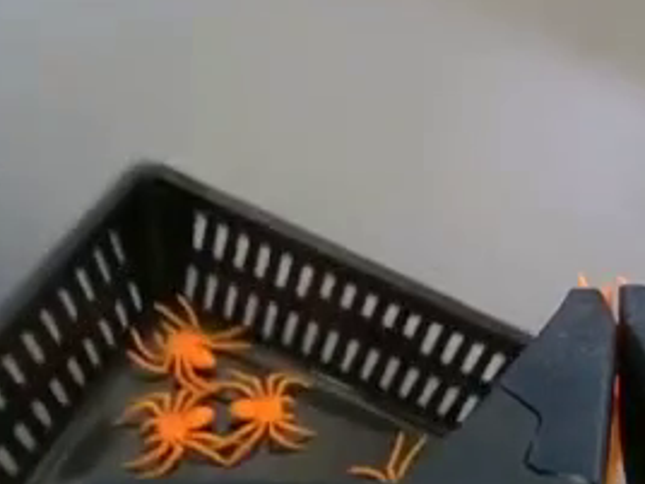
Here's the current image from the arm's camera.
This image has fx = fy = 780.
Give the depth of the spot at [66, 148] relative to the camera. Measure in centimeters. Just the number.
31.5
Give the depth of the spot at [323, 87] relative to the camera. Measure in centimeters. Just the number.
35.2
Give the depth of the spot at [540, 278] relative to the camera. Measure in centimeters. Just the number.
31.0
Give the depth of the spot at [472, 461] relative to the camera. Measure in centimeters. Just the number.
6.1
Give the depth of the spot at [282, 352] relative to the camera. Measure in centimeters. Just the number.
27.2
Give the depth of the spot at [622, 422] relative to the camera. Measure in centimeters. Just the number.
8.5
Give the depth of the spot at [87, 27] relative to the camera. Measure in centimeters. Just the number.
35.0
